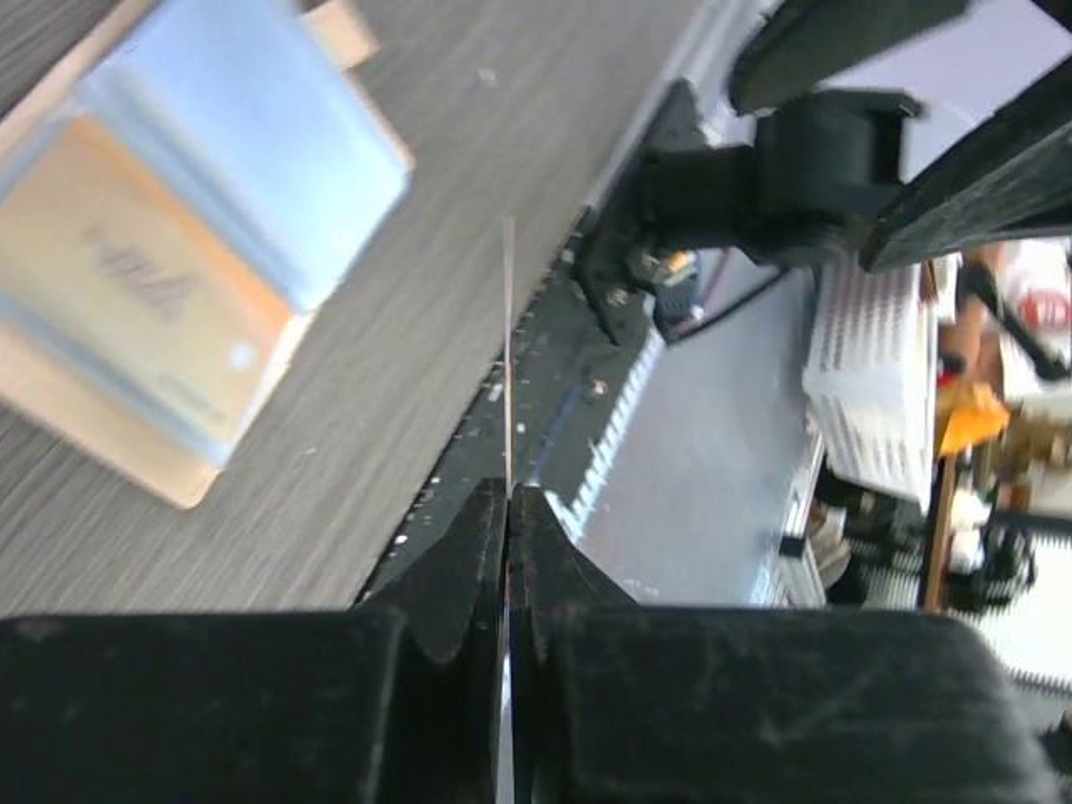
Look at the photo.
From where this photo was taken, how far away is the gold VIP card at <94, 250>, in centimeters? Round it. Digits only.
20
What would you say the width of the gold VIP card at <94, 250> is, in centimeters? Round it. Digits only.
5
